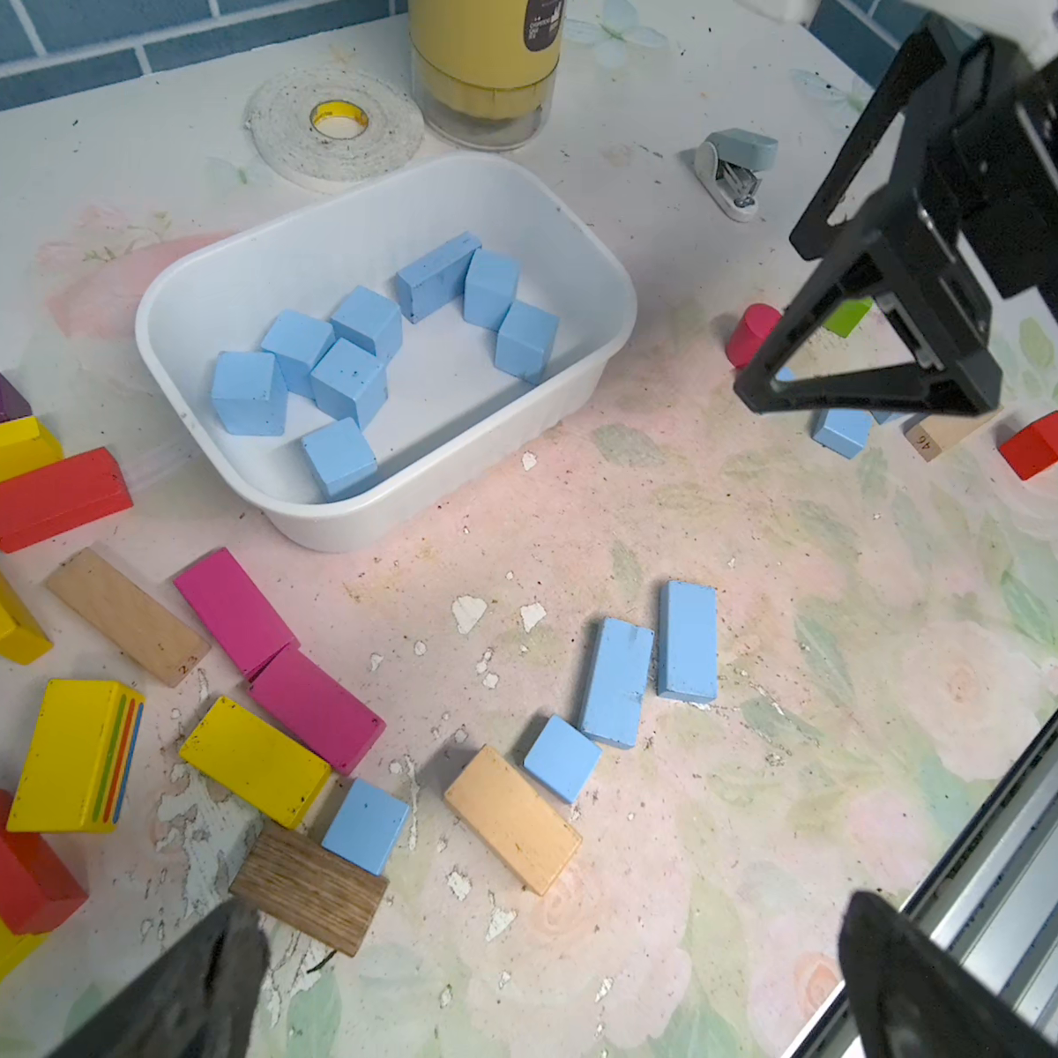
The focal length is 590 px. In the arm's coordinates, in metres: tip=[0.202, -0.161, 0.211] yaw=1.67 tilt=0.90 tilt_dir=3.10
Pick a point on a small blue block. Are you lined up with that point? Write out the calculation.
Small blue block: at (364, 831)
Going straight down, the gripper lands at: (475, 870)
Offset right in the picture ≈ -0.050 m
Offset up in the picture ≈ 0.015 m
Picture right, in the arm's axes = (cos(yaw), sin(yaw)) = (cos(1.67), sin(1.67)) = (-0.099, 0.995)
Picture up, in the arm's axes = (-sin(yaw), cos(yaw)) = (-0.995, -0.099)
Move = offset right × picture right + offset up × picture up = -0.050 × (-0.099, 0.995) + 0.015 × (-0.995, -0.099) = (-0.010, -0.051) m
Goal = tip + move = (0.202, -0.161) + (-0.010, -0.051) = (0.192, -0.212) m
Length of the move = √((-0.010)² + (-0.051)²) = 0.052 m
Lined up (within 0.02 m)? 0.052 ≥ 0.02, so no
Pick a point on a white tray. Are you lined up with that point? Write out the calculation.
White tray: at (270, 262)
Going straight down, the gripper lands at: (475, 870)
Offset right in the picture ≈ -0.125 m
Offset up in the picture ≈ 0.276 m
Picture right, in the arm's axes = (cos(yaw), sin(yaw)) = (cos(1.67), sin(1.67)) = (-0.099, 0.995)
Picture up, in the arm's axes = (-sin(yaw), cos(yaw)) = (-0.995, -0.099)
Move = offset right × picture right + offset up × picture up = -0.125 × (-0.099, 0.995) + 0.276 × (-0.995, -0.099) = (-0.262, -0.152) m
Goal = tip + move = (0.202, -0.161) + (-0.262, -0.152) = (-0.060, -0.313) m
Length of the move = √((-0.262)² + (-0.152)²) = 0.303 m
Lined up (within 0.02 m)? 0.303 ≥ 0.02, so no
